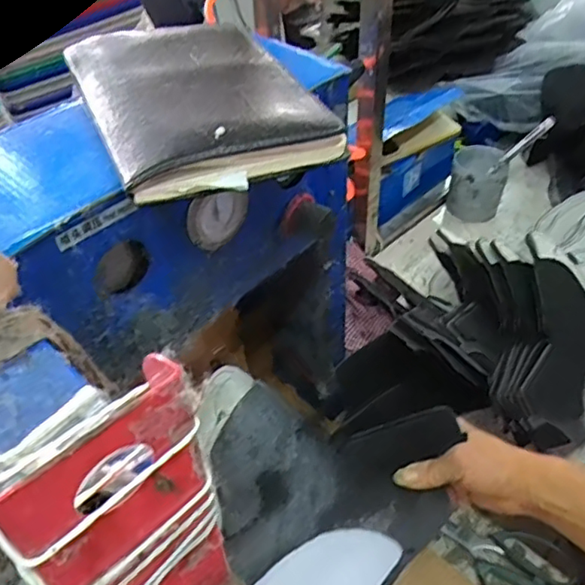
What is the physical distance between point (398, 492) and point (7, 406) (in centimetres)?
32.6

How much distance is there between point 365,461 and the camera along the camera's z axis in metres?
0.48

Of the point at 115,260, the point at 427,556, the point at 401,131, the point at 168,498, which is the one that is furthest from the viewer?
the point at 401,131

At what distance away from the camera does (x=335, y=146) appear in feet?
1.25

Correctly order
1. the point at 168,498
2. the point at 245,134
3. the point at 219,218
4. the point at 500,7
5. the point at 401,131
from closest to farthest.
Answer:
the point at 168,498 < the point at 245,134 < the point at 219,218 < the point at 401,131 < the point at 500,7

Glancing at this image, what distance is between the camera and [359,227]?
85.1 centimetres

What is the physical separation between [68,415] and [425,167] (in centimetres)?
80.3

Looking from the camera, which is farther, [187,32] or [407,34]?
[407,34]

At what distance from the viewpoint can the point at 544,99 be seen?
1006 millimetres

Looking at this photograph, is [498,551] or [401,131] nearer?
[498,551]

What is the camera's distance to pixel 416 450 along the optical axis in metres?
0.48

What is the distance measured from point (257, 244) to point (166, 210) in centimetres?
10.2

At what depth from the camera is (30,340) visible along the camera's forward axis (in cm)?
28.0

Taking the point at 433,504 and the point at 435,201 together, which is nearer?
the point at 433,504

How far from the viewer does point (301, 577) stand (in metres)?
0.46

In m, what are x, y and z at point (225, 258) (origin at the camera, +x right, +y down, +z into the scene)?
(-0.052, -0.027, 0.467)

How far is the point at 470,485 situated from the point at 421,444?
4.8 centimetres

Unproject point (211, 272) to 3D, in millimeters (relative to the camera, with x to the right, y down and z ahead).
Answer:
(-63, -16, 464)

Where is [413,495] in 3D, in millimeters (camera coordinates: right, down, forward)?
(97, 164, 481)

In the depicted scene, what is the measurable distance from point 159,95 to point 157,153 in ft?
0.23

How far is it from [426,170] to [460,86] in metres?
0.19

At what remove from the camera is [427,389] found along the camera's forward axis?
1.868 feet

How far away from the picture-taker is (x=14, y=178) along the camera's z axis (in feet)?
1.25
